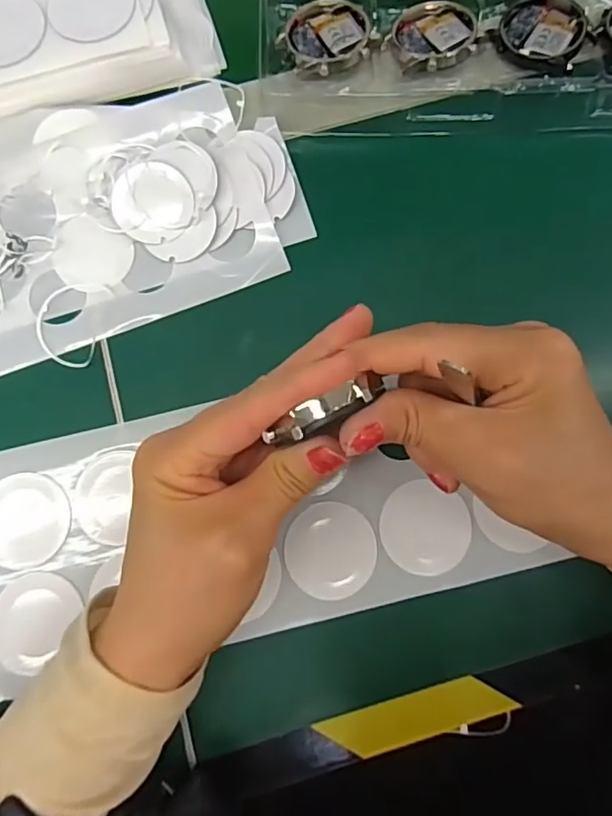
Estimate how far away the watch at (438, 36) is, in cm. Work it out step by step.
Endpoints: (389, 36), (477, 36)
Real size ≈ 4.8 cm
Size in pixels = 477 − 389 = 88 px
Focal length ≈ 570 px
Distance from the camera = focal length × real size / size in pixels = 570 × 4.8 / 88 = 31.1 cm
